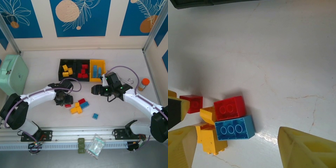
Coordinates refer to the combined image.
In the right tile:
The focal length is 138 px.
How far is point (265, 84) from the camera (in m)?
0.207
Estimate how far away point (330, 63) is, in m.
0.158
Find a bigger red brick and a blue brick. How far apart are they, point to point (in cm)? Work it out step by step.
Bigger red brick: pixel (229, 107), depth: about 22.2 cm
Blue brick: pixel (234, 128), depth: about 21.4 cm
Gap across the image: about 3.2 cm
Depth gap = 22.2 - 21.4 = 0.8 cm
Total distance = sqrt(gap across the image^2 + depth gap^2) = sqrt(3.2^2 + 0.8^2) = 3.3 cm
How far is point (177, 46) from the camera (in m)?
0.348
